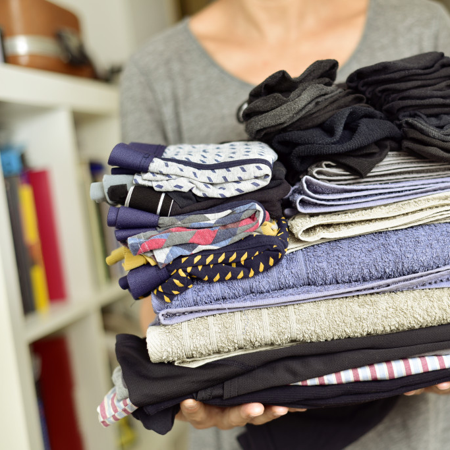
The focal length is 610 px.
* **the folded gray towel at pixel (325, 319) camera range (millimetres):** 580
* **Euclidean the striped cloth at pixel (411, 366)–the blue terry towel at pixel (349, 271) (millimetres):** 109
* **the folded navy clothing at pixel (323, 394) camera range (millimetres):** 588
